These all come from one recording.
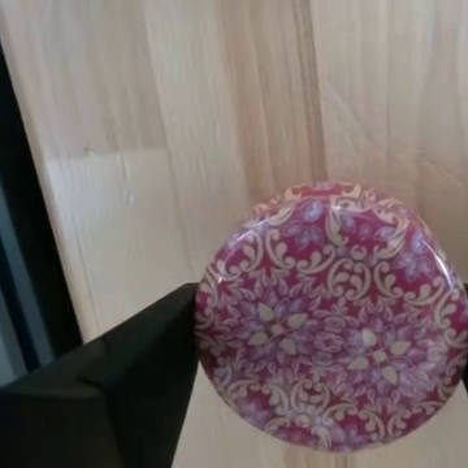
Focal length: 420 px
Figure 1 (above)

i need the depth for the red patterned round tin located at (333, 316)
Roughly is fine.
Somewhere near 88 mm.
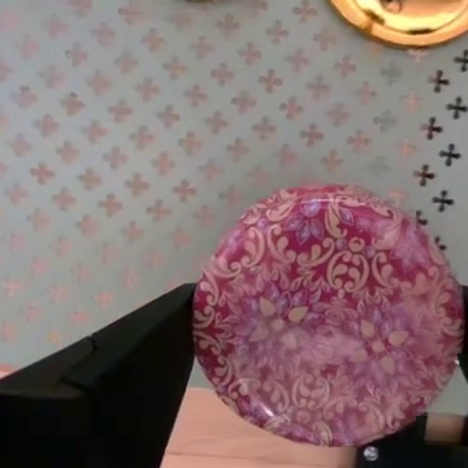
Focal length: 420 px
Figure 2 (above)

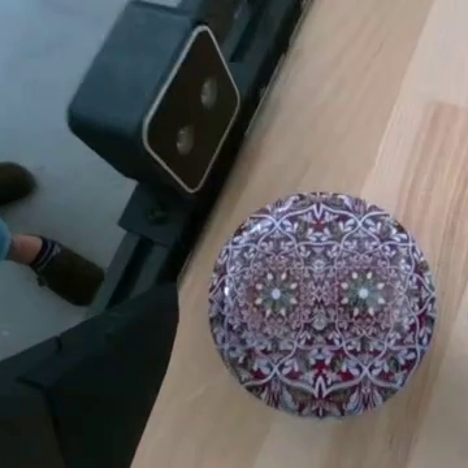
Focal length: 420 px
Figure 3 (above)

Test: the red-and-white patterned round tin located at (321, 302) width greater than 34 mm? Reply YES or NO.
YES
